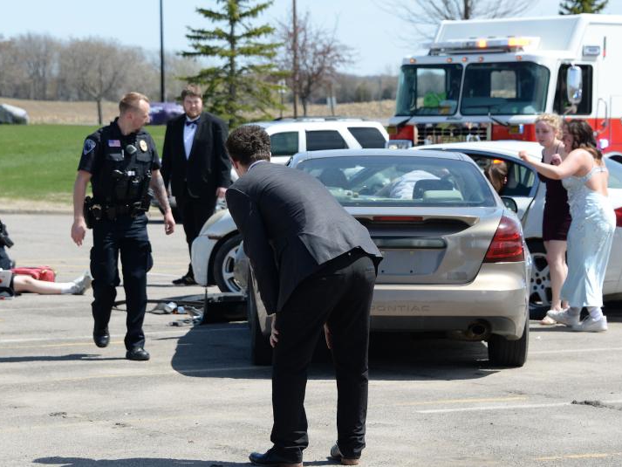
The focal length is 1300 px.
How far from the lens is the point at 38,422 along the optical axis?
6.59 m

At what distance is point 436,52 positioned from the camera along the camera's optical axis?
62.4 ft

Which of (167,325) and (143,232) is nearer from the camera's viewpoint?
(143,232)

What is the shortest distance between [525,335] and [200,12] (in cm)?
3632

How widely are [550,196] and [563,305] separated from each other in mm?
1027

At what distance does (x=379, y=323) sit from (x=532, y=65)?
35.8ft

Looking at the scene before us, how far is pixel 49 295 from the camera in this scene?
1250 centimetres

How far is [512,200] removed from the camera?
957cm

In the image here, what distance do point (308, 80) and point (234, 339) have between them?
1740 inches

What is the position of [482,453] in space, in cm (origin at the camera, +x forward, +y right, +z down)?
(590, 78, 100)

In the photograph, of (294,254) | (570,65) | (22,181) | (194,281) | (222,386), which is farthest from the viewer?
(22,181)

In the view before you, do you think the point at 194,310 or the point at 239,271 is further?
the point at 194,310

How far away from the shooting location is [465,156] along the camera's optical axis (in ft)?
29.4

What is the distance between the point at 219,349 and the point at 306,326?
379cm

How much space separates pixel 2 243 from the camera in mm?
12893

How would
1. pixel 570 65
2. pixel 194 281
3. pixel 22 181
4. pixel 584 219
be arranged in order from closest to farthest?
pixel 584 219 < pixel 194 281 < pixel 570 65 < pixel 22 181

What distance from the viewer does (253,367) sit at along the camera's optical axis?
8373mm

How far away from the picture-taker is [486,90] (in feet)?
60.1

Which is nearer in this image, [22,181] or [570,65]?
[570,65]

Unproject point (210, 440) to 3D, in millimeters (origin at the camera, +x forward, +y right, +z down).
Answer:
(6141, -476, 980)

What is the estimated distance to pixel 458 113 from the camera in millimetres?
18249

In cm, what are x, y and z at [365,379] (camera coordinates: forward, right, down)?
(568, 24, 64)

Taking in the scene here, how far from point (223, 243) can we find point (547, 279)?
2.82m
